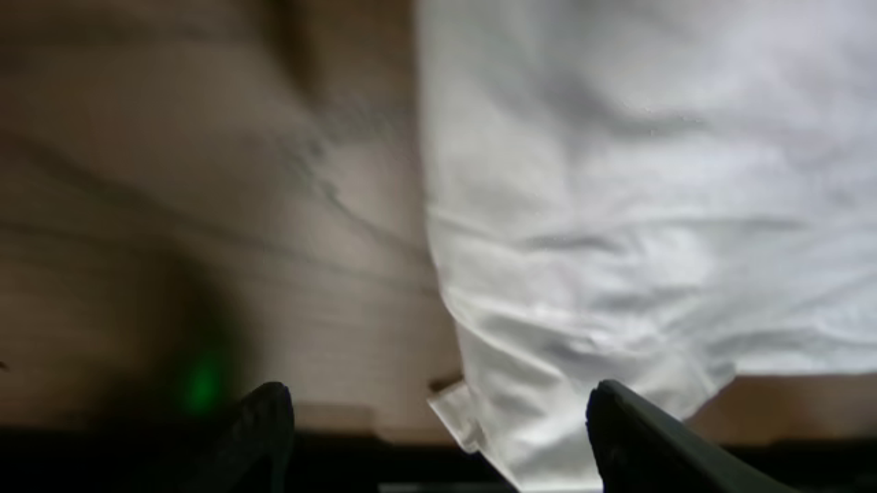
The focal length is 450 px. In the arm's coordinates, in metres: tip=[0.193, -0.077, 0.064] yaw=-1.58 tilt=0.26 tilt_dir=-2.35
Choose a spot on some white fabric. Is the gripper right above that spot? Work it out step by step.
White fabric: pixel (650, 136)
Spot straight below the gripper: (398, 212)
Gap right in the image ≈ 0.089 m
Gap up in the image ≈ 0.024 m
Image right, in the arm's axes = (cos(yaw), sin(yaw)) = (cos(-1.58), sin(-1.58)) = (-0.009, -1.000)
Image up, in the arm's axes = (-sin(yaw), cos(yaw)) = (1.000, -0.009)
Move = gap right × image right + gap up × image up = 0.089 × (-0.009, -1.000) + 0.024 × (1.000, -0.009) = (0.023, -0.089) m
Goal = tip + move = (0.193, -0.077) + (0.023, -0.089) = (0.216, -0.166) m
Distance to move = √(0.023² + (-0.089)²) = 0.092 m
Lined up (within 0.02 m)? 0.092 ≥ 0.02, so no
